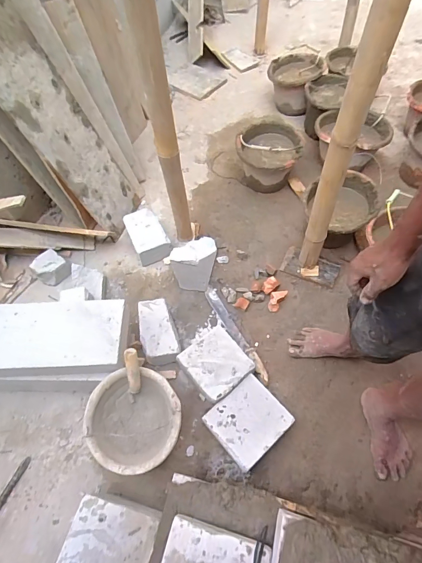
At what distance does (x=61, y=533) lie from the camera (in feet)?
3.130

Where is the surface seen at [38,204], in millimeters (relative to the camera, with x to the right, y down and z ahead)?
(-794, -352, 1567)

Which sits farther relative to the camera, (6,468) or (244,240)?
(244,240)

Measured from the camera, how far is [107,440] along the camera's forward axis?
0.930 meters

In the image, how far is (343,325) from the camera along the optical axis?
1210mm

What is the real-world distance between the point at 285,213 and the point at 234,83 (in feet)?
3.557

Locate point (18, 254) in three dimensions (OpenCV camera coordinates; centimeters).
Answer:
(-81.7, -11.5, 144.6)

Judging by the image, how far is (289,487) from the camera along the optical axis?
0.976 metres

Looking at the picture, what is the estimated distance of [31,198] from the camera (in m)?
1.559

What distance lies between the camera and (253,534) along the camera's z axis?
2.413 ft

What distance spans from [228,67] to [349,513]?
243.2cm

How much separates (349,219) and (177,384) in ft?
2.731

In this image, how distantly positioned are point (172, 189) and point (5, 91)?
1.850ft

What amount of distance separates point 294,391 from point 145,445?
0.495m

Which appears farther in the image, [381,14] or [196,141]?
[196,141]

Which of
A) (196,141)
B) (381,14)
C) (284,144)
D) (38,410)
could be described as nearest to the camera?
(381,14)

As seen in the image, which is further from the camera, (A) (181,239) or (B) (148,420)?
(A) (181,239)

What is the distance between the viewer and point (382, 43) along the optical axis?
0.615 meters

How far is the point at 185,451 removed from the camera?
1.030m

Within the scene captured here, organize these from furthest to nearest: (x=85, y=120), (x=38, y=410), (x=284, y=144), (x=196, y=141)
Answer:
1. (x=196, y=141)
2. (x=284, y=144)
3. (x=85, y=120)
4. (x=38, y=410)

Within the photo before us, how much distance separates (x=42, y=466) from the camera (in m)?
1.044

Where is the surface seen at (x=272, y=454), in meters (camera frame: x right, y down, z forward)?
(0.183, 0.514, 1.007)

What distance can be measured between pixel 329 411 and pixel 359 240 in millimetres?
669
